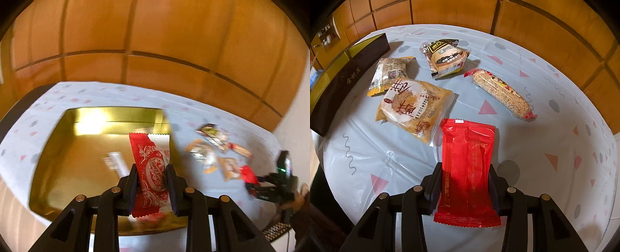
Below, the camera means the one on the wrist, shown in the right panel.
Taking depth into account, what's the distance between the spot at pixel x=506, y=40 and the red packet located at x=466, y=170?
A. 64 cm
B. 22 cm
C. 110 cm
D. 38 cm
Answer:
D
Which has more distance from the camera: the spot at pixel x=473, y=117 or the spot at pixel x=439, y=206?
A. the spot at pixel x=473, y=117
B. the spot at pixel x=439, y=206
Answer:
A
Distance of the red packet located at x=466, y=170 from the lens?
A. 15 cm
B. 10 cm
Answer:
B
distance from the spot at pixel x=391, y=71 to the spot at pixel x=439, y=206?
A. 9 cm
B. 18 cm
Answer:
B
